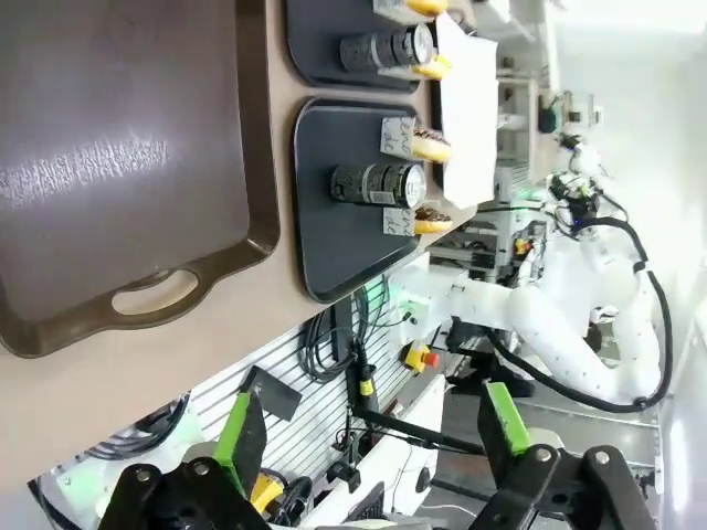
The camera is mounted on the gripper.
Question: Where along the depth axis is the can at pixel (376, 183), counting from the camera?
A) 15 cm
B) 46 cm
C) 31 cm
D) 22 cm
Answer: B

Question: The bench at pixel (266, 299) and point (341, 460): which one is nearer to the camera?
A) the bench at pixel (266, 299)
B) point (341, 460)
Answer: A

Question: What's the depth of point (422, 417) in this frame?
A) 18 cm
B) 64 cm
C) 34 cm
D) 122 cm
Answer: D

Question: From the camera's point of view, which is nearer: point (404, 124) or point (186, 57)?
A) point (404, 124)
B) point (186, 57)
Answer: B

